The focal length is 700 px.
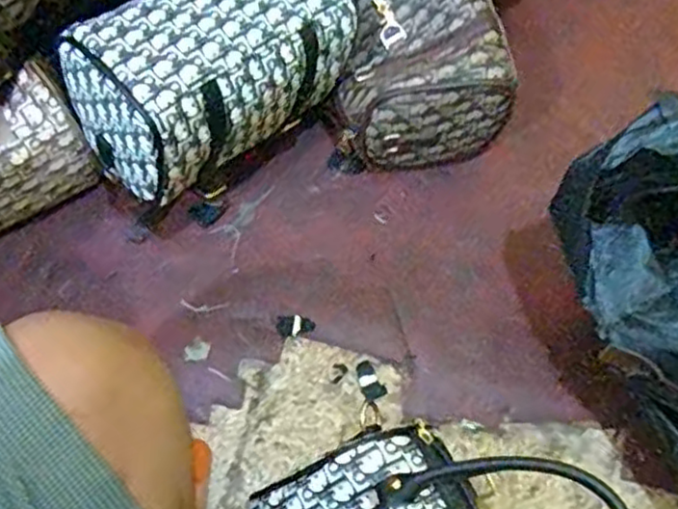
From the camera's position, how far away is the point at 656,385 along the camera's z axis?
52.9 cm

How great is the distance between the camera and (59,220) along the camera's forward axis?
0.657 m

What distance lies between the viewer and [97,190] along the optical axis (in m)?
0.663

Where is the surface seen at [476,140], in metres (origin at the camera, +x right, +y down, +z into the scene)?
(0.127, -0.106, 0.673)

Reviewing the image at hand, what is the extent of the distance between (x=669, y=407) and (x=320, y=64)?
1.290ft

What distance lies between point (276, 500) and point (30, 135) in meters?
0.357

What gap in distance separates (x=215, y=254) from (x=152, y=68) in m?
0.196

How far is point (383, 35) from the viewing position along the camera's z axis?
666 mm

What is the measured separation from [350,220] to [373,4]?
0.651 ft

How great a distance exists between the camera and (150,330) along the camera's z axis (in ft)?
2.006

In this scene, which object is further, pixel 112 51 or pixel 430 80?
pixel 430 80

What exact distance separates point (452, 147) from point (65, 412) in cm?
44.5

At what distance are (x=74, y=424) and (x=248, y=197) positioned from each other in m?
0.362

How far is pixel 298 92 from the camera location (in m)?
0.616

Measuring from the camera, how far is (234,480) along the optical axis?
57.5cm

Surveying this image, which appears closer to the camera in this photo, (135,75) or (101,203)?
(135,75)

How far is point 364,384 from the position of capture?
0.616m

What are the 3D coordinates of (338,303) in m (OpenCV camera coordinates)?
(-0.002, 0.046, 0.643)

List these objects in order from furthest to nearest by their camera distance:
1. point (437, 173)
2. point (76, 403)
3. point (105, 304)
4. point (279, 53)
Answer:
point (437, 173)
point (105, 304)
point (279, 53)
point (76, 403)

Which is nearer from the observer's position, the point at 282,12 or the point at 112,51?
the point at 112,51

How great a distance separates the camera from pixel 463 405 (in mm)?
613

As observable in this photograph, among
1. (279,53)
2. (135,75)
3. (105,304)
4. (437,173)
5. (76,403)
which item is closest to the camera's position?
(76,403)

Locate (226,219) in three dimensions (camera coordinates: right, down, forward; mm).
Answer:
(-109, -33, 669)
